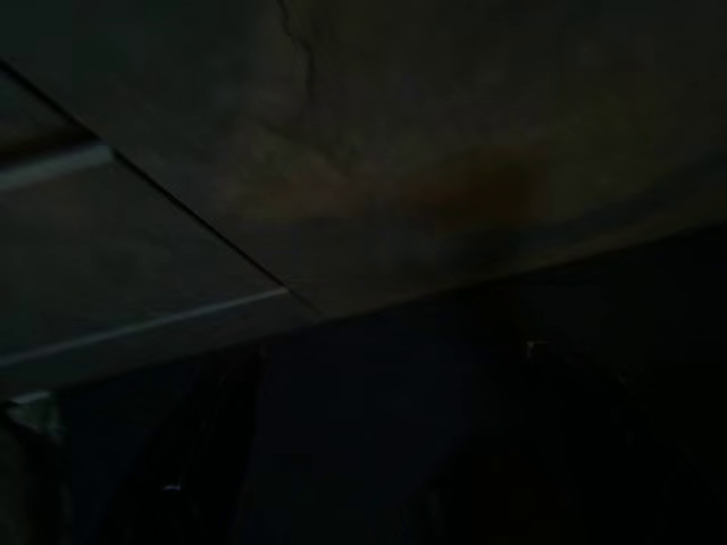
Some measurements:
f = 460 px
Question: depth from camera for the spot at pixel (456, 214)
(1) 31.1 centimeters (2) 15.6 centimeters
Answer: (1) 31.1 centimeters

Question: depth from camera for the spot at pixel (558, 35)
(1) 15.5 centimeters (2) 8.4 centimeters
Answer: (1) 15.5 centimeters

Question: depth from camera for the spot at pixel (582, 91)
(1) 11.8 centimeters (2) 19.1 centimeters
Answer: (2) 19.1 centimeters

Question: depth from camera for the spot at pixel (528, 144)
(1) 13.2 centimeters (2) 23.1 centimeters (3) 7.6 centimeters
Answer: (2) 23.1 centimeters

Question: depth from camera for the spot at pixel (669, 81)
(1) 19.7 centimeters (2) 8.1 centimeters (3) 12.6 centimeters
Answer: (1) 19.7 centimeters

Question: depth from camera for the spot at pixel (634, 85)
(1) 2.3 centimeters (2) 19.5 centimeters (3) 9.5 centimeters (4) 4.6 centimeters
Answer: (2) 19.5 centimeters

